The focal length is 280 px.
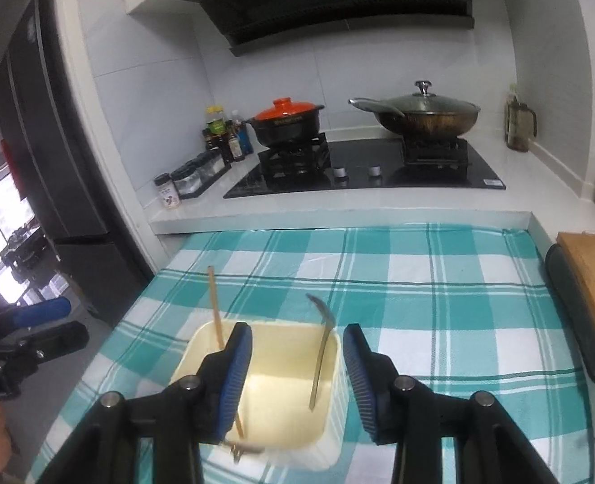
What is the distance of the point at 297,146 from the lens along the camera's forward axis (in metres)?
0.815

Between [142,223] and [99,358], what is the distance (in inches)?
17.92

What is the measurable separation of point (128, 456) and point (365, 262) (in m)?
0.488

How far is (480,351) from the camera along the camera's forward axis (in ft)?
0.974

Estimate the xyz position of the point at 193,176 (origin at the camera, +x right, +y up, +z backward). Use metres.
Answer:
(-0.339, 0.215, -0.842)

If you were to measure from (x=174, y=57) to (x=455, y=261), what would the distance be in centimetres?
112.7

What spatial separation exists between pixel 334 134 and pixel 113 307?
4.572ft

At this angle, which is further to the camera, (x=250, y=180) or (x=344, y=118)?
(x=344, y=118)

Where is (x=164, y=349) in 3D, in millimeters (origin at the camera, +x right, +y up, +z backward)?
(-237, -188, -424)

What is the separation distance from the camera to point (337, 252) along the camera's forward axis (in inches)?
21.39

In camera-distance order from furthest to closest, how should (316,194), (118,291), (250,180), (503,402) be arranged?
(118,291) > (250,180) > (316,194) > (503,402)

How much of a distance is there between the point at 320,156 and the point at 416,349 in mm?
657

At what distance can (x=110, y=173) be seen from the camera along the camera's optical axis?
637mm

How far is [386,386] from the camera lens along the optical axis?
0.076m

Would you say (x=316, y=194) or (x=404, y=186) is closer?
(x=404, y=186)

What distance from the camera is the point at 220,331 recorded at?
0.952 feet

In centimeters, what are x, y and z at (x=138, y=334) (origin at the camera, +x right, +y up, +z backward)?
(-32.0, -18.2, -46.7)

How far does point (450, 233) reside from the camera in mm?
504

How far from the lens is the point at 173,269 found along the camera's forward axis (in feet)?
2.060

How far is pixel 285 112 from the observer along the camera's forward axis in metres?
0.739

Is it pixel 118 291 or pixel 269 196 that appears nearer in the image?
pixel 269 196

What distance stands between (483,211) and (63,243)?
1677 mm

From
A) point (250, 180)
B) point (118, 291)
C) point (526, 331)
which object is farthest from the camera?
point (118, 291)
